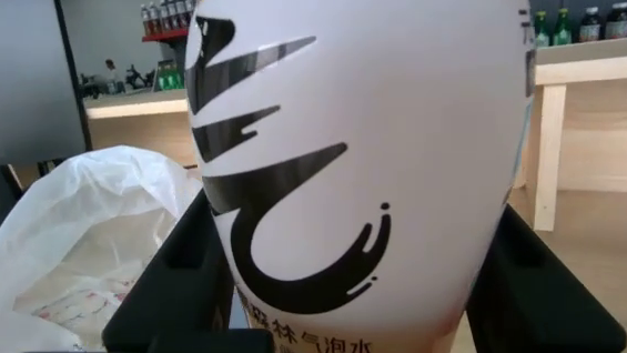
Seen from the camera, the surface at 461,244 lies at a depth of 7.0 centimeters.
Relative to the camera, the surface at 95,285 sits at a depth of 44.6 centimeters.
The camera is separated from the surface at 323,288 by 7.2 centimeters.
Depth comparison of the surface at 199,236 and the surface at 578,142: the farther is the surface at 578,142.
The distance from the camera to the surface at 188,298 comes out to 7.4 centimeters.
